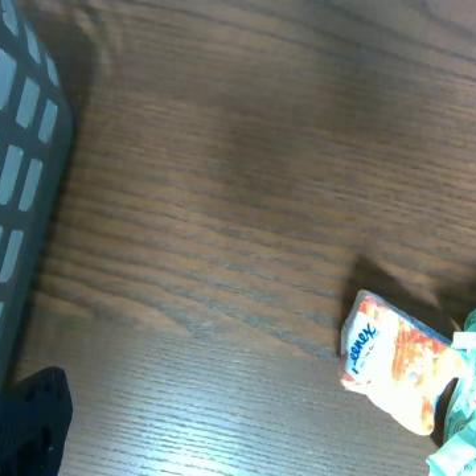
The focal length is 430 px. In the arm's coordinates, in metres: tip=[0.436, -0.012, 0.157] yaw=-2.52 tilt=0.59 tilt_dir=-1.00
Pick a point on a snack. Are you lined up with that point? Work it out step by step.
Snack: pixel (405, 364)
Where the gripper would land: (262, 331)
Error right in the picture ≈ 0.071 m
Error up in the picture ≈ -0.012 m
Picture right, in the arm's axes = (cos(yaw), sin(yaw)) = (cos(-2.52), sin(-2.52)) = (-0.813, -0.582)
Picture up, in the arm's axes = (-sin(yaw), cos(yaw)) = (0.582, -0.813)
Move = error right * picture right + error up * picture up = 0.071 * (-0.813, -0.582) + (-0.012) * (0.582, -0.813) = (-0.065, -0.032) m
New position = tip + move = (0.436, -0.012) + (-0.065, -0.032) = (0.371, -0.044) m
Length of the move = sqrt((-0.065)^2 + (-0.032)^2) = 0.072 m
Lined up (within 0.02 m)? 0.072 >= 0.02, so no
